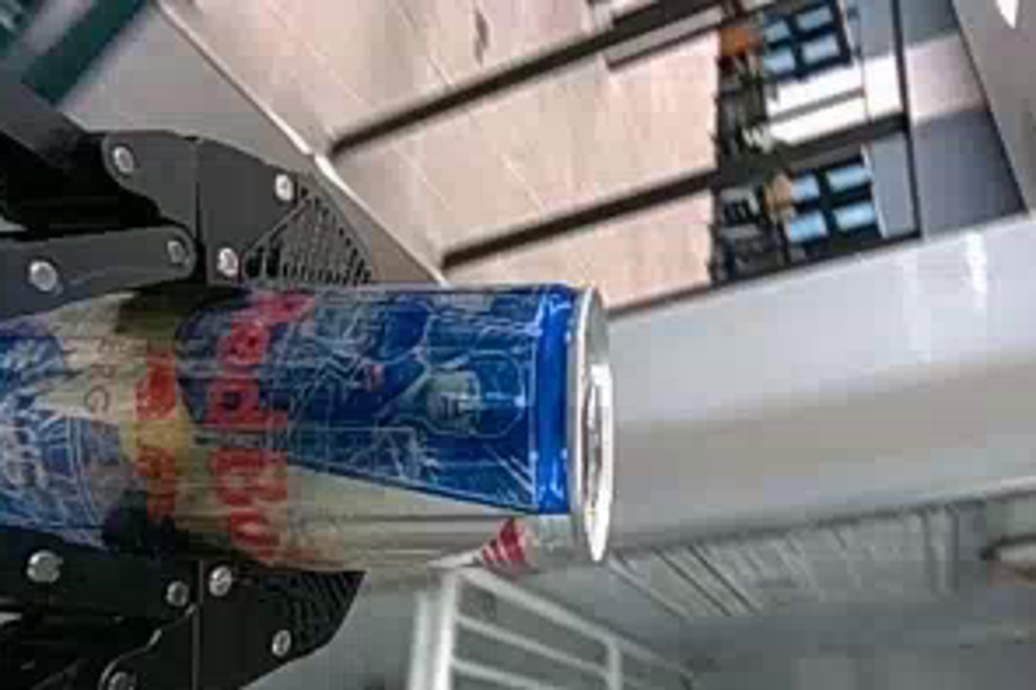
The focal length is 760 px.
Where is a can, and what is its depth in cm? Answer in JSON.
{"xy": [348, 429], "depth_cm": 12.8}
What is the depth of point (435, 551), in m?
0.136
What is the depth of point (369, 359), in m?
0.130
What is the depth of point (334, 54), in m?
1.214
